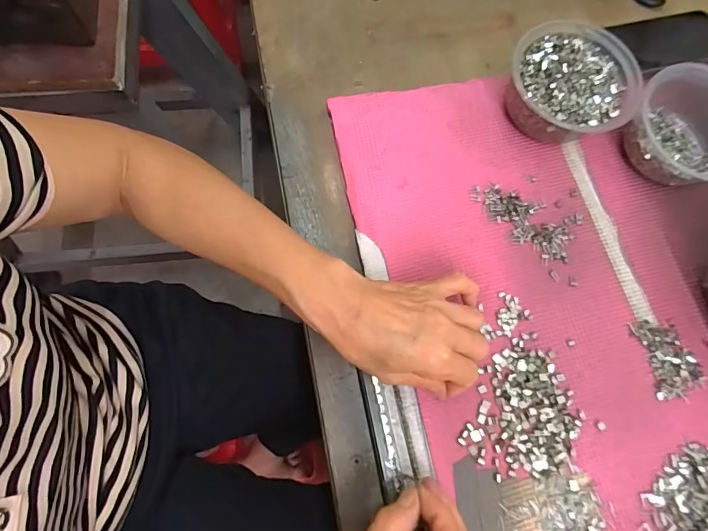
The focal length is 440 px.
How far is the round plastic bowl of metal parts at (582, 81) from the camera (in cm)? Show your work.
Endpoints: (506, 85), (643, 85)
Actual size ~ 13.1 cm
Size in the image = 643 - 506 = 137 px
Distance from the camera = focal length * actual size / size in the image = 440 * 13.1 / 137 = 42.1 cm
